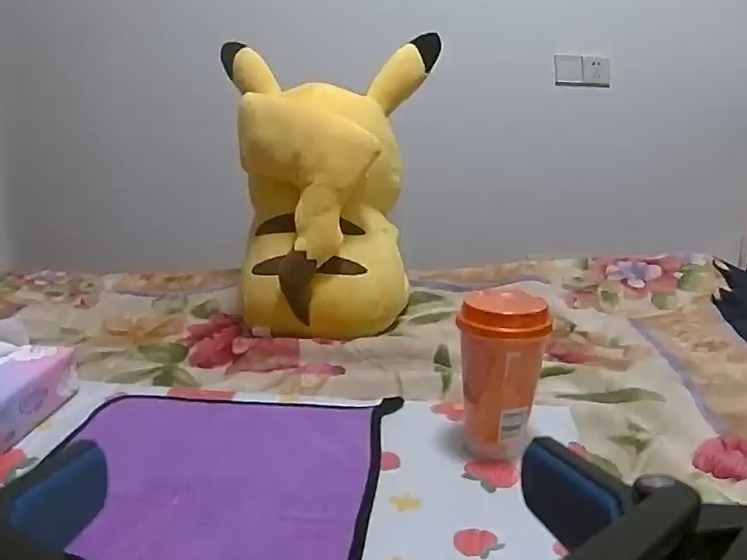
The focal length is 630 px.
**Question:** To avoid crossing, the arm entering from the image's left edge should take which object, the orange cup or the yellow plush toy? Format: JSON
**Answer:** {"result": "the yellow plush toy"}

**Question:** Plotting raw top-origin pixel (x, y) centers on a standard y-up chart, which point sits nearer the chart's top, the orange cup or the yellow plush toy? Format: JSON
**Answer:** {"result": "the orange cup"}

**Question:** If the orange cup and the yellow plush toy were packed in a box in reverse order from how the photo shows them, which side would the orange cup be on, right or left? Format: JSON
**Answer:** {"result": "left"}

**Question:** Switching sharp focus from the orange cup to the yellow plush toy, should the focus distance move farther or nearer? Format: JSON
**Answer:** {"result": "farther"}

